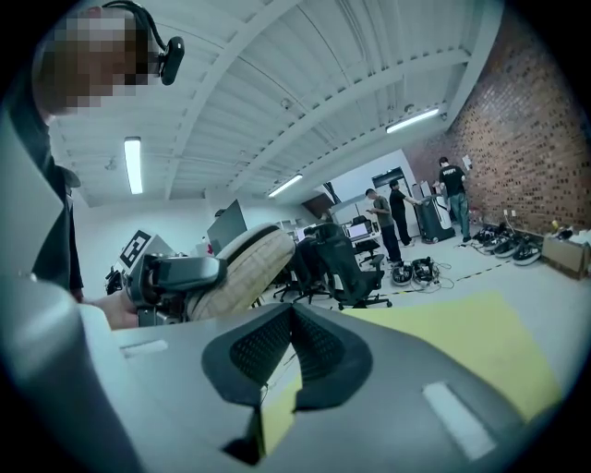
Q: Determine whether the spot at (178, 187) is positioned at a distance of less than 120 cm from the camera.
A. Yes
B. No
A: B.
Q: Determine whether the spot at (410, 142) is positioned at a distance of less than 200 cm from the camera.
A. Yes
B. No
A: B.
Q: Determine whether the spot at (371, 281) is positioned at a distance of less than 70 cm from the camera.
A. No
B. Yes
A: A.
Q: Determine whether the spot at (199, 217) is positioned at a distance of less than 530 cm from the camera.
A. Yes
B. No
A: A.
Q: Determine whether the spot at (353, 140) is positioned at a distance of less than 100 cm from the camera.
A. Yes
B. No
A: B.
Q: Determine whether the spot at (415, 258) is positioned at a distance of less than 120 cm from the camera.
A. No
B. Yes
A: A.
